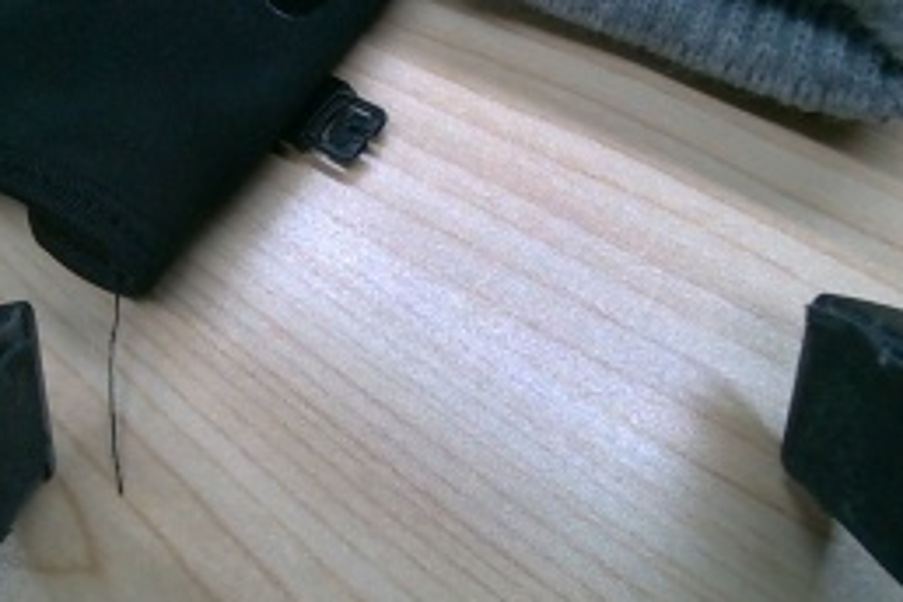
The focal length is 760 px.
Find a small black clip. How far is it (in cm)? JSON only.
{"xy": [344, 120], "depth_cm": 11.7}
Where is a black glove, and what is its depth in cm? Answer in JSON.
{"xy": [50, 22], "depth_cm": 10.8}
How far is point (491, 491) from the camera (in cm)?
9.5
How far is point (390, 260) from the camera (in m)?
0.110
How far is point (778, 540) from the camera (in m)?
0.093
